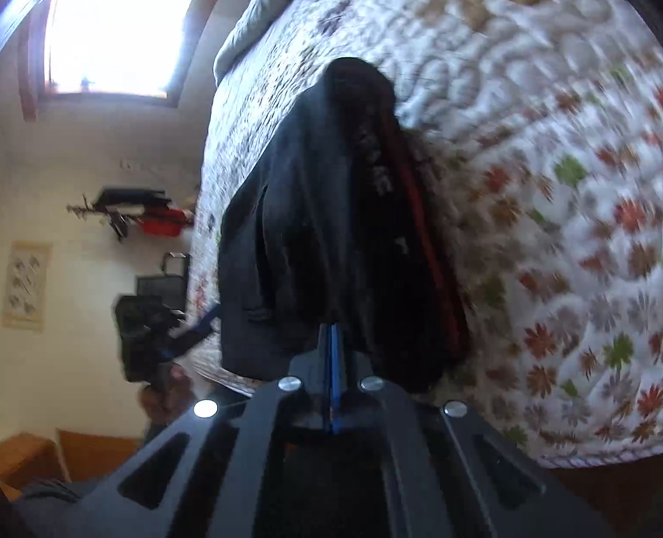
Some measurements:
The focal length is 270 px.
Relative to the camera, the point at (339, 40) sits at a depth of 18.4 cm.
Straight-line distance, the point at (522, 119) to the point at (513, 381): 10.2 cm.
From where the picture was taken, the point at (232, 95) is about 94.1 cm away.
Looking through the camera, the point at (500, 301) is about 8.7 cm away.
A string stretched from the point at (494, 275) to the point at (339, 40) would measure 24.5 cm.
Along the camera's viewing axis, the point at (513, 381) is 7.7 cm out.
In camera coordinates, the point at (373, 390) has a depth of 7.5 cm.
